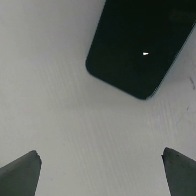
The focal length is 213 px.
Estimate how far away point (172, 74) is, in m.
0.184
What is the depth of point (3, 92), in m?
0.251
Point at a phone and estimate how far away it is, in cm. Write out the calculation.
Location: (146, 43)
Edge pixels: (102, 11), (180, 49)
Size in the image = sqrt((180 - 102)^2 + (49 - 11)^2) = 87 px
True size: about 7.0 cm
Distance from the camera = focal length * true size / size in the image = 213 * 7.0 / 87 = 17.1 cm
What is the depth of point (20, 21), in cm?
20.3
